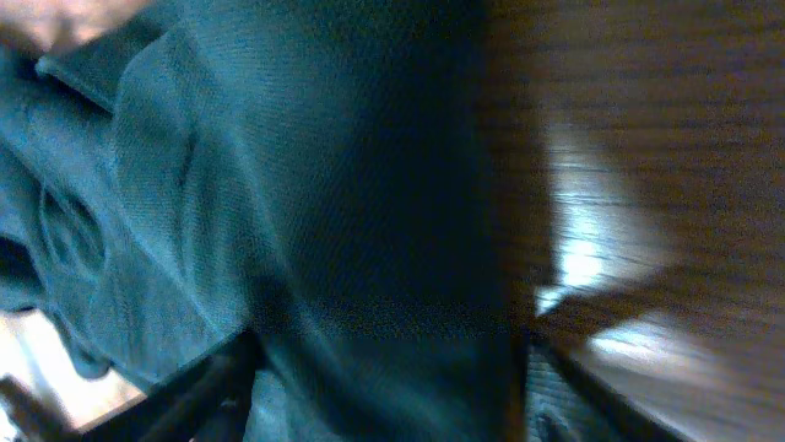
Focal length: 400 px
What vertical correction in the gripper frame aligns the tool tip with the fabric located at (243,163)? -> 46 mm up
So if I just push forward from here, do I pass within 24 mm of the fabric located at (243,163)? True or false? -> False
